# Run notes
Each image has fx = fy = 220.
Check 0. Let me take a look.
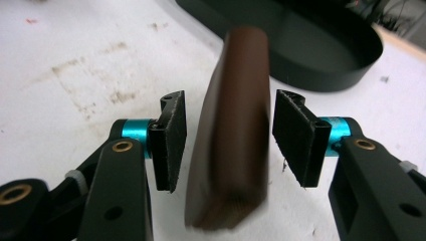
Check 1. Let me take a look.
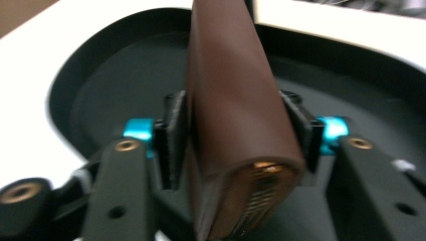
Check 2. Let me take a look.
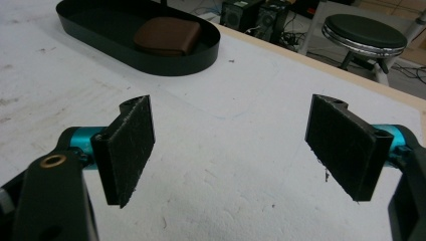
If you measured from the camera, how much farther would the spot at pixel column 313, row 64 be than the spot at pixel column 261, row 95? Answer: ~103 millimetres.
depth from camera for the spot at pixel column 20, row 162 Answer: ~186 millimetres.
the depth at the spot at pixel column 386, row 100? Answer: ~314 millimetres.
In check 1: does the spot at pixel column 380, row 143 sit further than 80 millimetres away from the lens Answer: Yes.
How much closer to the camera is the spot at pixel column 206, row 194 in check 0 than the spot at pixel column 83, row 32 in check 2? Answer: 236 millimetres.
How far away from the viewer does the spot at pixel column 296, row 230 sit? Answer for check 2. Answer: ~172 millimetres.
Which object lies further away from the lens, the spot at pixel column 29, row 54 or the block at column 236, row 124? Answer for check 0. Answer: The spot at pixel column 29, row 54.
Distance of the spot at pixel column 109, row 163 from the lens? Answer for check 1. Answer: ~66 millimetres.
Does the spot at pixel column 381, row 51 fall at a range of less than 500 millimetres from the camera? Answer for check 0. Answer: Yes.
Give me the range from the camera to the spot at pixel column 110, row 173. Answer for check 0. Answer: ~62 millimetres.
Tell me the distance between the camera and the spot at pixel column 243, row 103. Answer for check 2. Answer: ~275 millimetres.
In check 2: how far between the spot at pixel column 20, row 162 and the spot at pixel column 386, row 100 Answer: ~442 millimetres.
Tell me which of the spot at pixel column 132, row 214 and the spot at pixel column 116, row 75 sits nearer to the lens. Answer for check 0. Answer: The spot at pixel column 132, row 214.
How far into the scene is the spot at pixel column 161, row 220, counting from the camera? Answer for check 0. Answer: ~141 millimetres.
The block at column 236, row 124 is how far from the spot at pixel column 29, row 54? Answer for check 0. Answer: ~238 millimetres.
